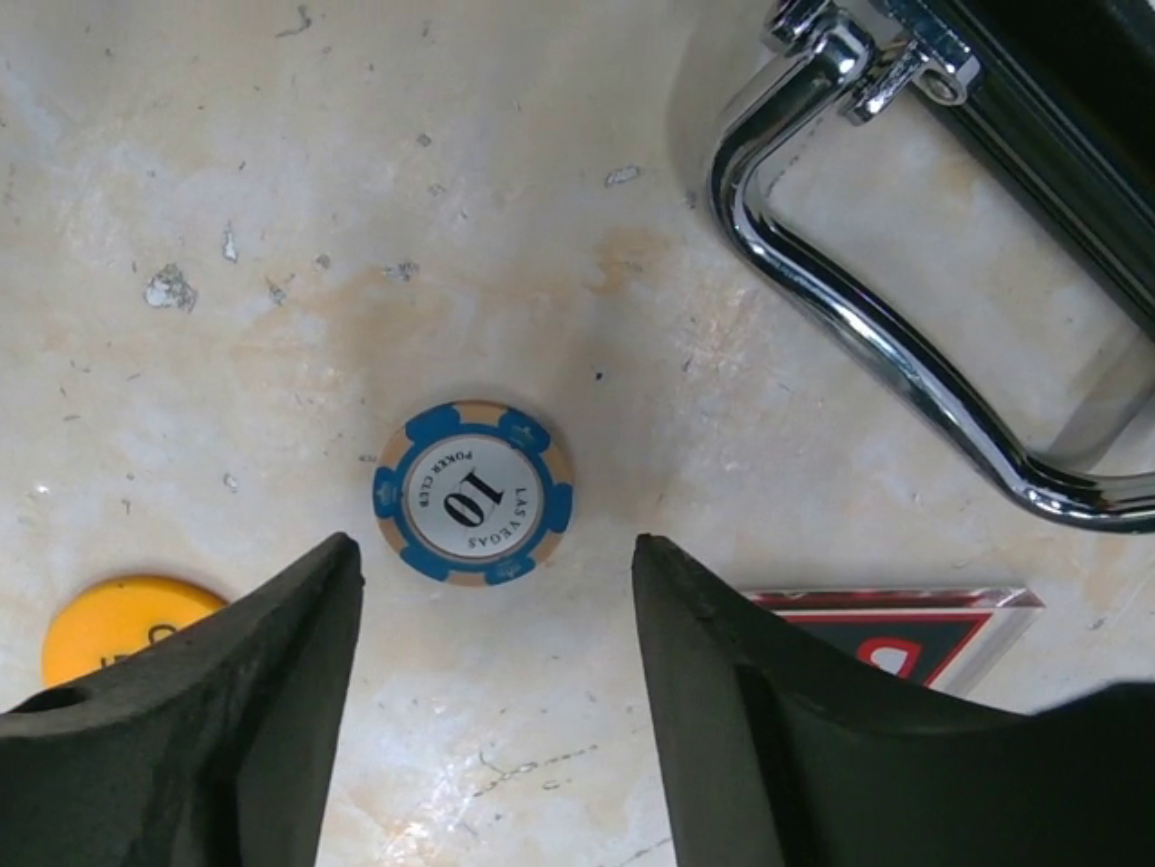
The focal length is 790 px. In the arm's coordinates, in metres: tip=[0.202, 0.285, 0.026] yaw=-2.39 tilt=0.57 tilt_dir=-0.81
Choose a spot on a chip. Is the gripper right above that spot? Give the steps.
Chip: pixel (475, 480)
Where the gripper would land: (502, 522)
Offset right in the picture: about -0.005 m
Offset up in the picture: about 0.009 m
Picture right, in the arm's axes = (cos(yaw), sin(yaw)) = (cos(-2.39), sin(-2.39)) = (-0.731, -0.683)
Picture up, in the arm's axes = (-sin(yaw), cos(yaw)) = (0.683, -0.731)
Move = offset right * picture right + offset up * picture up = -0.005 * (-0.731, -0.683) + 0.009 * (0.683, -0.731) = (0.010, -0.003) m
Goal = tip + move = (0.202, 0.285) + (0.010, -0.003) = (0.212, 0.282) m
Length of the move = sqrt(0.010^2 + (-0.003)^2) = 0.010 m
Lined up (within 0.02 m)? 0.010 < 0.02, so yes
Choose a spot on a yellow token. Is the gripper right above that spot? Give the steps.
Yellow token: pixel (129, 610)
Where the gripper would land: (502, 522)
Offset right in the picture: about -0.079 m
Offset up in the picture: about -0.020 m
Picture right, in the arm's axes = (cos(yaw), sin(yaw)) = (cos(-2.39), sin(-2.39)) = (-0.731, -0.683)
Picture up, in the arm's axes = (-sin(yaw), cos(yaw)) = (0.683, -0.731)
Move = offset right * picture right + offset up * picture up = -0.079 * (-0.731, -0.683) + (-0.020) * (0.683, -0.731) = (0.044, 0.069) m
Goal = tip + move = (0.202, 0.285) + (0.044, 0.069) = (0.246, 0.354) m
Length of the move = sqrt(0.044^2 + 0.069^2) = 0.082 m
Lined up (within 0.02 m)? 0.082 >= 0.02, so no
